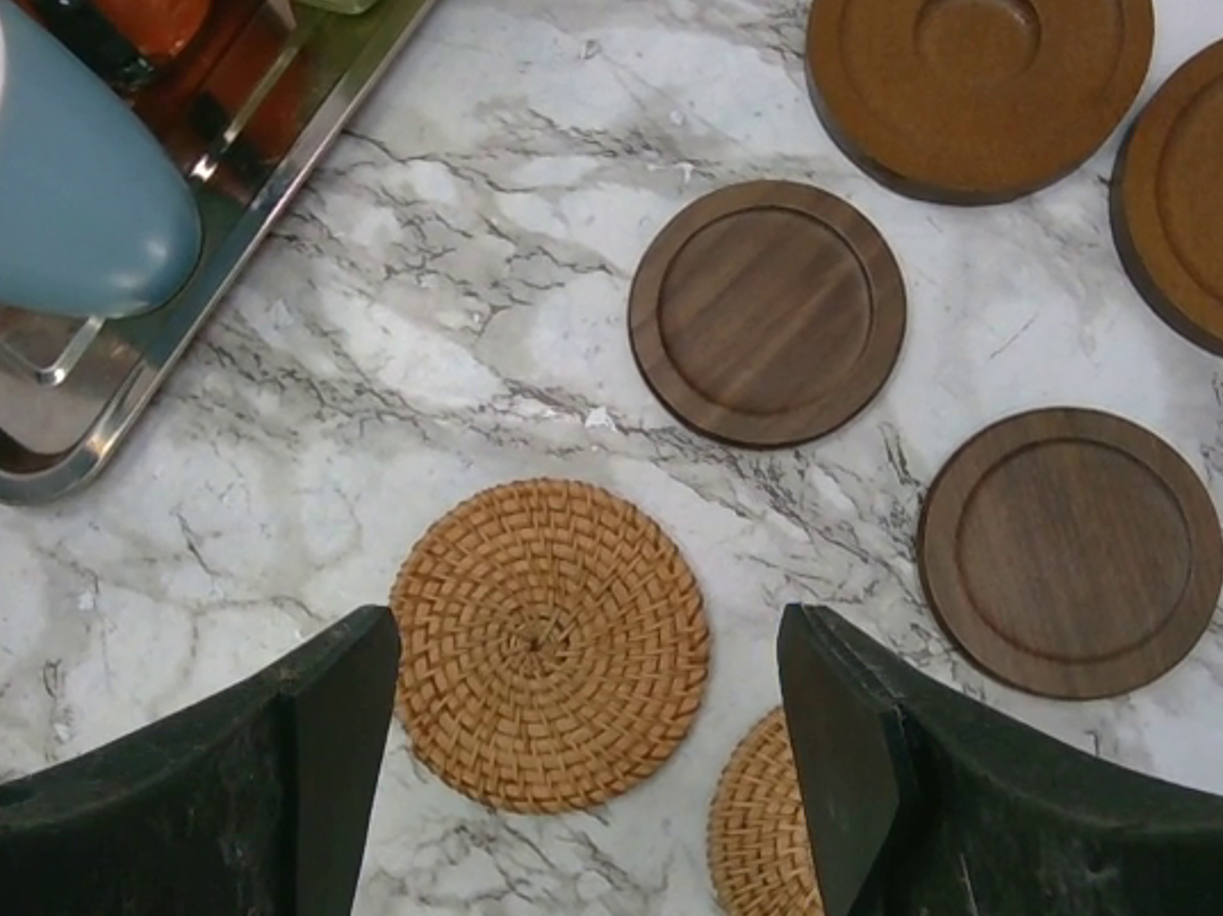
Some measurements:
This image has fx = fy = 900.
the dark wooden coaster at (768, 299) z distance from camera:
29.2 cm.
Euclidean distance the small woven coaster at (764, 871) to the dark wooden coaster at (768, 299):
18.0 cm.
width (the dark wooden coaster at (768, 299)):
8.9 cm.
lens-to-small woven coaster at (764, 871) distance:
27.4 cm.
